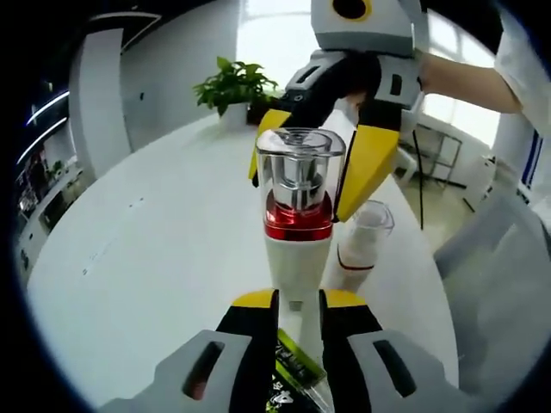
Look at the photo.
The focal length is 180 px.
Prompt: Which one is more in the foreground, the smaller capped bottle located at (362,245) or the point at (305,131)?
(a) the point at (305,131) (b) the smaller capped bottle located at (362,245)
Response: a

Prompt: farther from camera: the white table located at (155,258) than the point at (415,168)?
(a) No (b) Yes
Response: a

Prompt: Straight-line distance, the potted plant located at (234,86) to the point at (200,340)?
(a) 81.9 centimeters (b) 46.7 centimeters (c) 26.6 centimeters (d) 143.7 centimeters
Response: a

Prompt: What's the depth of the pump bottle located at (297,224) in this frame?
(a) 8.9 centimeters (b) 17.9 centimeters (c) 36.1 centimeters (d) 4.4 centimeters
Response: a

Prompt: Along the viewing direction, how far away is the point at (200,340)?
(a) 19.9 centimeters (b) 5.2 centimeters (c) 10.1 centimeters
Response: b

Prompt: The white table located at (155,258) to the point at (213,228), how far?
(a) 10.8 centimeters (b) 5.0 centimeters
Response: a

